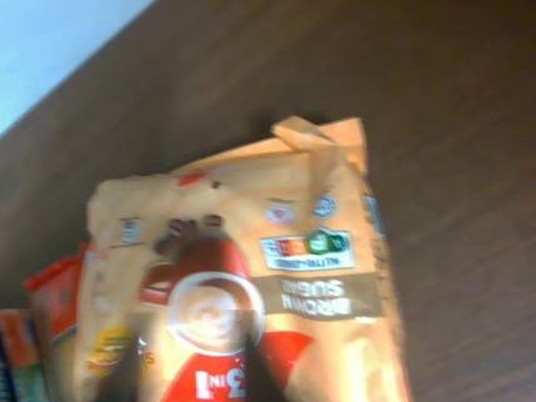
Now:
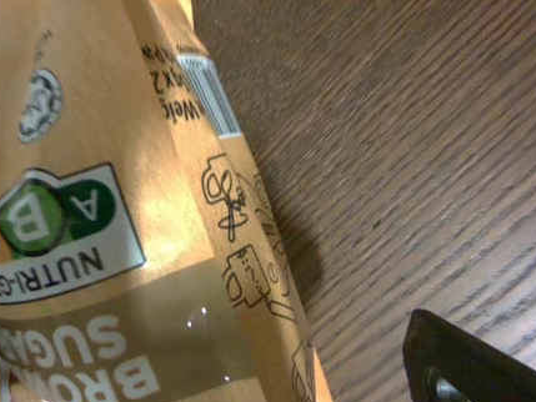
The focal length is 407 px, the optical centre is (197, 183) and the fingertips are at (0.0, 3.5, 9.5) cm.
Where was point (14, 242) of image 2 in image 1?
[311, 249]
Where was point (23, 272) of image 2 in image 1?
[308, 260]
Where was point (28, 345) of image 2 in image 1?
[298, 287]
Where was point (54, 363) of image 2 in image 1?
[309, 295]
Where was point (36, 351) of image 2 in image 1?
[302, 289]
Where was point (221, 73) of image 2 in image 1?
[380, 207]
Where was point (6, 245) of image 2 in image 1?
[307, 249]
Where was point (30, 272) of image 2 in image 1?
[311, 260]
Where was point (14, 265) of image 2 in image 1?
[306, 257]
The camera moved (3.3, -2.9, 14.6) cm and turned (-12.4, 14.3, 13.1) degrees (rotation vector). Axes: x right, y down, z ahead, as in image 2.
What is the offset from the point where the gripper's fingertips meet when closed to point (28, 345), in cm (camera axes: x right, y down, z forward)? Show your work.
Same point in image 1: (298, 287)
Lens distortion: small
With the camera's turn undone = (298, 287) rotated by (12.4, -14.3, -13.1) degrees = (203, 183)
Shift in x = 203 − 28 = 175 px
Pixels from centre = 203 − 197 = 6 px
Depth = (focal length × move right − pixels from centre × move ahead) / shift = (407 × 3.3 − 6 × 14.6) / 175 = (1343.1 − 87.6) / 175 = 1255.5 / 175 = 7.2 cm
Right of the camera = (x − centre x) × depth / focal length = (28 − 197) × 7.2 / 407 = -3.0 cm
Down from the camera = (y − centre y) × depth / focal length = (345 − 183) × 7.2 / 407 = 2.9 cm
From the fingertips = (right, down, depth) − fingertips = (-3.0, 2.9, 7.2) − (0.0, 3.5, 9.5) = (-3.0, -0.6, -2.3) cm
Between the fingers? maybe
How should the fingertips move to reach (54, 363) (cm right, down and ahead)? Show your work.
Same point in image 1: (309, 295)
Lens distortion: small
With the camera's turn undone = (309, 295) rotated by (12.4, -14.3, -13.1) degrees = (215, 187)
Shift in y = 187 − 363 = -176 px
Pixels from centre = 187 − 183 = 4 px
Depth = (focal length × move down − pixels from centre × move ahead) / shift = (407 × (-2.9) − 4 × 14.6) / (-176) = (-1180.3 − 58.4) / (-176) = -1238.7 / (-176) = 7.0 cm
Right of the camera = (x − centre x) × depth / focal length = (54 − 197) × 7.0 / 407 = -2.5 cm
Down from the camera = (y − centre y) × depth / focal length = (363 − 183) × 7.0 / 407 = 3.1 cm
From the fingertips = (right, down, depth) − fingertips = (-2.5, 3.1, 7.0) − (0.0, 3.5, 9.5) = (-2.5, -0.4, -2.5) cm
Between the fingers? maybe
